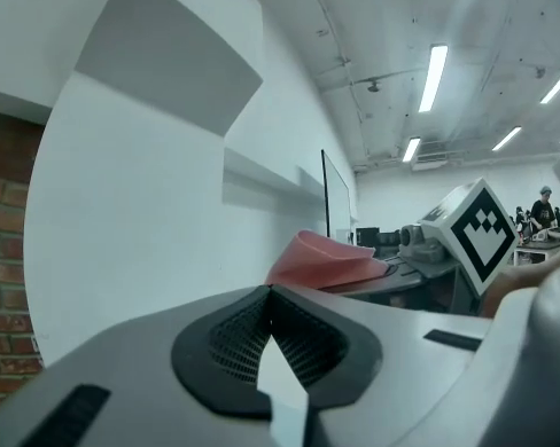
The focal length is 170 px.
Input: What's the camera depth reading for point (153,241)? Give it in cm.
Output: 29.4
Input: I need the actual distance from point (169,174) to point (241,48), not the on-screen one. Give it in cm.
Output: 36.5
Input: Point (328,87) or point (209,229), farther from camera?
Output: point (328,87)
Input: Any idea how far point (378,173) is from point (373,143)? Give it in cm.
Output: 167.7
